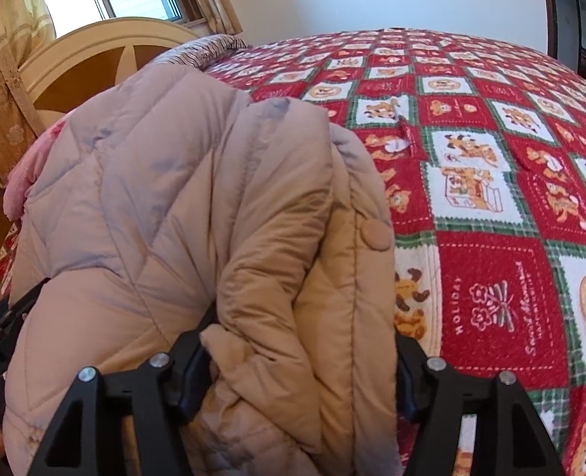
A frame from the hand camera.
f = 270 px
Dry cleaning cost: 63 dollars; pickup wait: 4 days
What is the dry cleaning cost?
The dry cleaning cost is 63 dollars.
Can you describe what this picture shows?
A puffy tan quilted garment is held up by black gripper fingers over a bed with a red, white and green patterned cover.
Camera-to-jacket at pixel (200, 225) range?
116 millimeters
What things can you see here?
Tan quilted garment, patterned bedspread, headboard, pillow, curtain, black grippers
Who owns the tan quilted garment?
Can't tell from the photo
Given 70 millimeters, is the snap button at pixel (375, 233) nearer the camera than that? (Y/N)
N
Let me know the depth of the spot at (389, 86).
333 millimeters
